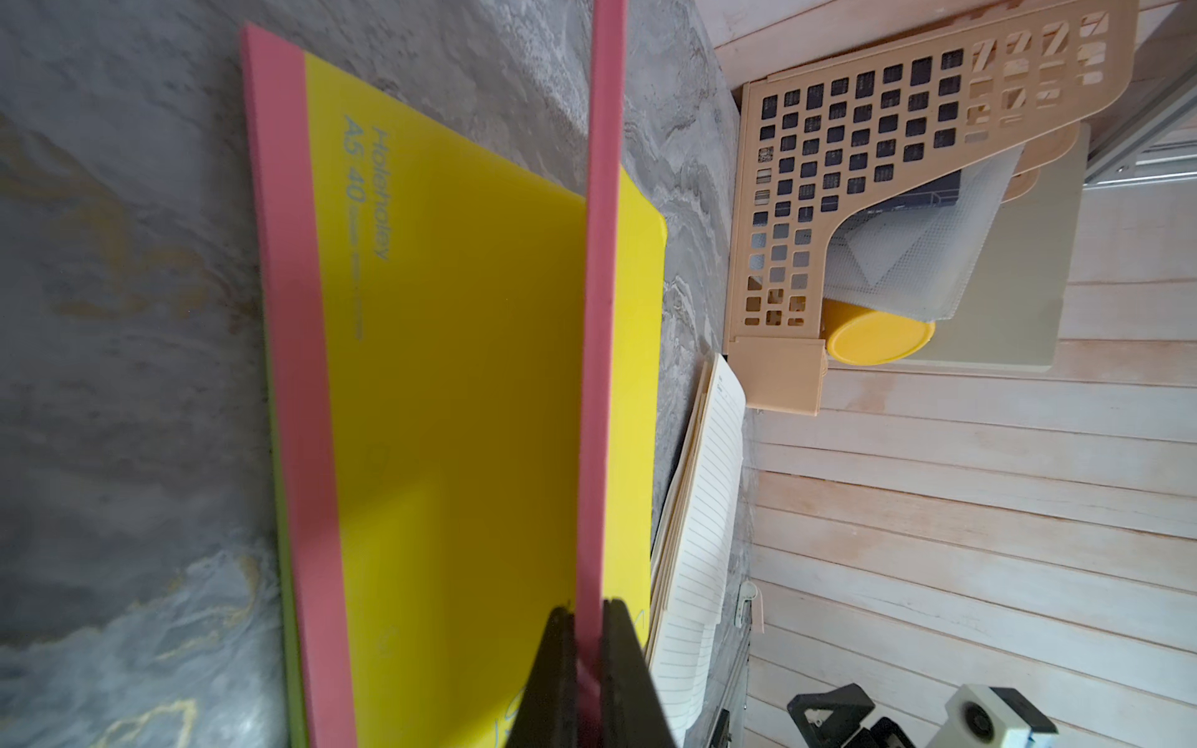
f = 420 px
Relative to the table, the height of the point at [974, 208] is 20 centimeters.
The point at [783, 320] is 6 centimeters above the table.
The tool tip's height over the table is 6 centimeters.
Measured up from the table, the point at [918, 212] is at 16 centimeters.
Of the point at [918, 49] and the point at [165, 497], the point at [918, 49] is higher.
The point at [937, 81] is 16 centimeters above the table.
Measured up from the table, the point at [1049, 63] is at 23 centimeters.
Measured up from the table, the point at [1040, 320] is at 29 centimeters.
